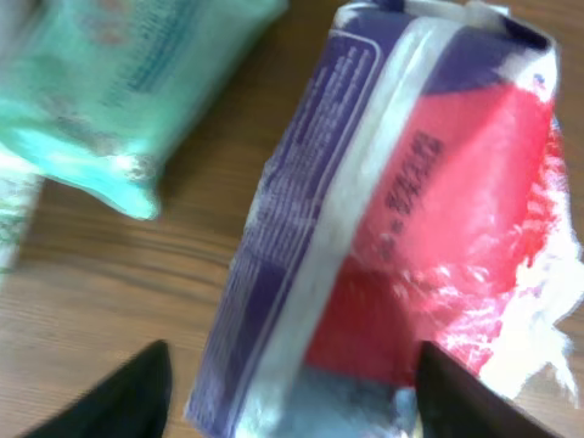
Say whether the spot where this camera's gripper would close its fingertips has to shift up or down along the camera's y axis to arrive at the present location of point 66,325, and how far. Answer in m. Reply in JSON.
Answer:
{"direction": "down", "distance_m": 0.020}

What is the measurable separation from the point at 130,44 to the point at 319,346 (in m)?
0.134

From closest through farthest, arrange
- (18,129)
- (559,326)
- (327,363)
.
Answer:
1. (327,363)
2. (18,129)
3. (559,326)

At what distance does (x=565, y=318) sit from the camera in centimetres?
22.0

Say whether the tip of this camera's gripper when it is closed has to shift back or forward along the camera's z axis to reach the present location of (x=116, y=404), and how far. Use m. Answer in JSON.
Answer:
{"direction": "back", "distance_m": 0.029}

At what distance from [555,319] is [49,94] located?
0.272 m

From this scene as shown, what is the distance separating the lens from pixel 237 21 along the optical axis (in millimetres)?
170

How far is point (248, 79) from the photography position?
7.61 inches

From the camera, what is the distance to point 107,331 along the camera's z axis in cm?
20.3

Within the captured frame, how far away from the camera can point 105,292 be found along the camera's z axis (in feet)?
0.659

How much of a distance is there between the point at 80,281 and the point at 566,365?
270mm

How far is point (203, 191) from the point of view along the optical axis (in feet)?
0.651

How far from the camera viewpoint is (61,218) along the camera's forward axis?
0.640 ft

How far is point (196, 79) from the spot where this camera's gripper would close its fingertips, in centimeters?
12.3

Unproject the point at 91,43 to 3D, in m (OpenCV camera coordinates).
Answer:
(-0.078, -0.069, 0.152)

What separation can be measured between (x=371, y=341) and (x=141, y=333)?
15.2 centimetres

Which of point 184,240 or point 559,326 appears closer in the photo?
point 184,240

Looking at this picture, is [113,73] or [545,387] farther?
[545,387]

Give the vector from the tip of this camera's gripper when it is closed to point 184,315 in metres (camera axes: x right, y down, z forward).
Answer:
(-0.055, 0.016, 0.111)

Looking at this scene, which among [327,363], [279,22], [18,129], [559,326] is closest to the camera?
[327,363]

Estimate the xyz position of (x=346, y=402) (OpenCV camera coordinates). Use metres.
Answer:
(0.013, 0.043, 0.092)

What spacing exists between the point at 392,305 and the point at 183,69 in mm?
126

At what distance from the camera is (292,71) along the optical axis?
19.4 centimetres

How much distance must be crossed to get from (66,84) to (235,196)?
0.284 ft

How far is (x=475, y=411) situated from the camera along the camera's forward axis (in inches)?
2.47

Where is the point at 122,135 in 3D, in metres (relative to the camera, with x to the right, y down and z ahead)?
(-0.067, -0.033, 0.156)

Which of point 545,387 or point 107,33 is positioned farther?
point 545,387
